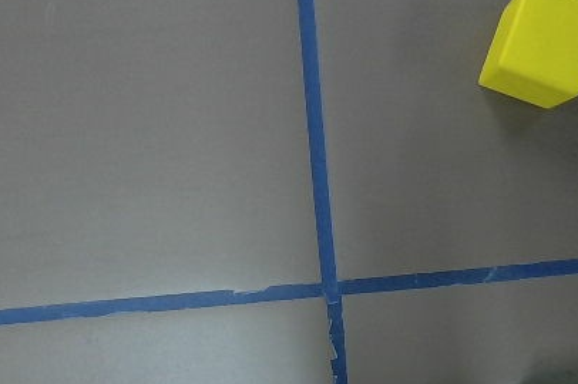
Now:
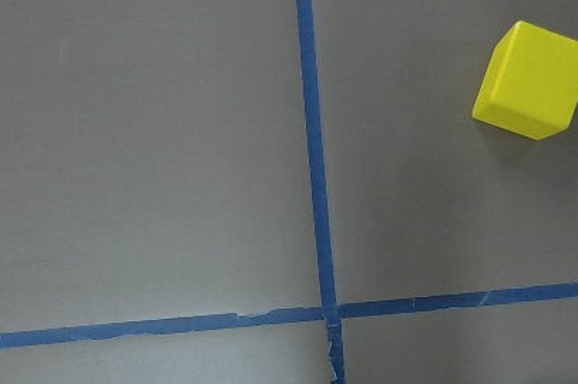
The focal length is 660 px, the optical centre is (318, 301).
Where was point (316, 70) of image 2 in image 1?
[316, 34]
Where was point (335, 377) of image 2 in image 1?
[335, 356]
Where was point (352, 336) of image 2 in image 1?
[352, 313]
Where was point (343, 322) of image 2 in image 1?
[344, 299]
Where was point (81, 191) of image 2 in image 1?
[71, 162]
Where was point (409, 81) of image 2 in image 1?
[413, 46]
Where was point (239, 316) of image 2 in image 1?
[236, 293]
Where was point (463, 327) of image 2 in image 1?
[468, 304]
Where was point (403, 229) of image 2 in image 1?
[406, 202]
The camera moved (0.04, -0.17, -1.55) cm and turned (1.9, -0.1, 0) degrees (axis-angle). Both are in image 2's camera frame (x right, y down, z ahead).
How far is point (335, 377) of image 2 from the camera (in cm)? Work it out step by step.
Match in image 1: (335, 356)
Lens distortion: small
Without the rotation = (335, 356) rotated by (-1.9, 0.1, 0) degrees = (336, 378)
Shift in x = 336 − 335 = 1 px, too small to triangulate
Depth by eye ≈ 44.7 cm
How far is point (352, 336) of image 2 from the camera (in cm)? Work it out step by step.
Match in image 1: (352, 313)
Lens distortion: small
Without the rotation = (352, 313) rotated by (-1.9, 0.1, 0) degrees = (353, 335)
Shift in x = 353 − 352 = 1 px, too small to triangulate
Depth by eye ≈ 44.5 cm
